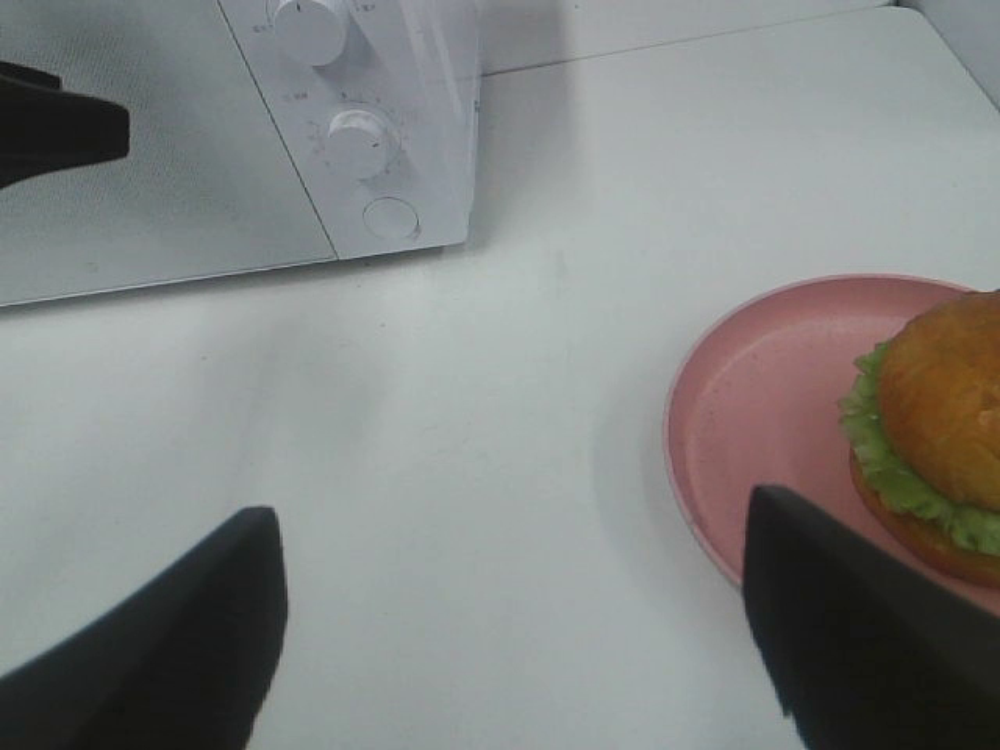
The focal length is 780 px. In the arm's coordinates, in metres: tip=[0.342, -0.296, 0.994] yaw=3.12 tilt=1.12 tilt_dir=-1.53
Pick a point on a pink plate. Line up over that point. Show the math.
Pink plate: pixel (766, 407)
Going straight down, the gripper lands: below the image
Offset right in the image ≈ 0.118 m
Offset up in the image ≈ 0.198 m
Image right, in the arm's axes = (cos(yaw), sin(yaw)) = (cos(3.12), sin(3.12)) = (-1.000, 0.022)
Image up, in the arm's axes = (-sin(yaw), cos(yaw)) = (-0.022, -1.000)
Move = offset right * image right + offset up * image up = 0.118 * (-1.000, 0.022) + 0.198 * (-0.022, -1.000) = (-0.122, -0.195) m
Target = tip + move = (0.342, -0.296) + (-0.122, -0.195) = (0.220, -0.491) m
Length of the move = sqrt((-0.122)^2 + (-0.195)^2) = 0.230 m
Lined up before moving (within 0.02 m)? 0.230 >= 0.02, so no
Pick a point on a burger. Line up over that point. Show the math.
Burger: pixel (946, 430)
Going straight down, the gripper lands: below the image
Offset right in the image ≈ 0.153 m
Offset up in the image ≈ 0.118 m
Image right, in the arm's axes = (cos(yaw), sin(yaw)) = (cos(3.12), sin(3.12)) = (-1.000, 0.022)
Image up, in the arm's axes = (-sin(yaw), cos(yaw)) = (-0.022, -1.000)
Move = offset right * image right + offset up * image up = 0.153 * (-1.000, 0.022) + 0.118 * (-0.022, -1.000) = (-0.156, -0.115) m
Target = tip + move = (0.342, -0.296) + (-0.156, -0.115) = (0.186, -0.411) m
Length of the move = sqrt((-0.156)^2 + (-0.115)^2) = 0.194 m
Lined up before moving (within 0.02 m)? 0.194 >= 0.02, so no
